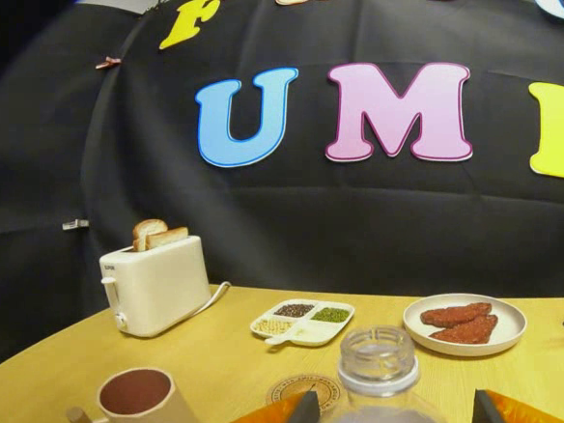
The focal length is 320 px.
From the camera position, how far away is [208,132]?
0.890 metres

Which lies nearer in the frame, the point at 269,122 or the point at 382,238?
the point at 382,238

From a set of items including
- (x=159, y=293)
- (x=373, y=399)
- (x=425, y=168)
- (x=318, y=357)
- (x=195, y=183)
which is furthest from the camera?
(x=195, y=183)

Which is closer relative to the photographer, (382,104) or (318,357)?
(318,357)

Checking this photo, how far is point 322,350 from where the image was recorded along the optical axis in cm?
37.9

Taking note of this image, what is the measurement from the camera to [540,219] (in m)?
0.549

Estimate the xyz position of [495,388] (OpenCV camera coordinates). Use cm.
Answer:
(20.5, 20.7, 21.7)

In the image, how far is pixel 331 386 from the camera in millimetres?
282

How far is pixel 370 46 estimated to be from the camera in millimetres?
713

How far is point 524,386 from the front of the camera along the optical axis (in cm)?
20.4

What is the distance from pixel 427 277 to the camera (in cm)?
65.6

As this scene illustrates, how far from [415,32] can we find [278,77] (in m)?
0.382

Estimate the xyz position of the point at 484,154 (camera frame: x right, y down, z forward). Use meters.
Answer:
(0.438, -0.171, 0.605)

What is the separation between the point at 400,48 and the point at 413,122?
0.824ft

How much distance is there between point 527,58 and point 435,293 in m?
0.762

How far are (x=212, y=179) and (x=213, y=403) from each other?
68.9cm

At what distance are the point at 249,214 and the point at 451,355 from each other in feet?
2.058

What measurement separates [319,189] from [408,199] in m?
0.211

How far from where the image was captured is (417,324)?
42.0 centimetres

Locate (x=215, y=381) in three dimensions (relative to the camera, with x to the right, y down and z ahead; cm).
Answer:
(-10.0, 22.3, 33.2)

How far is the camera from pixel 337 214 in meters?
0.740

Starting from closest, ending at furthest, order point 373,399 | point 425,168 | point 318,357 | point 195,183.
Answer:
point 373,399 < point 318,357 < point 425,168 < point 195,183

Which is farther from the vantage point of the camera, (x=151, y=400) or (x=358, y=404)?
(x=151, y=400)
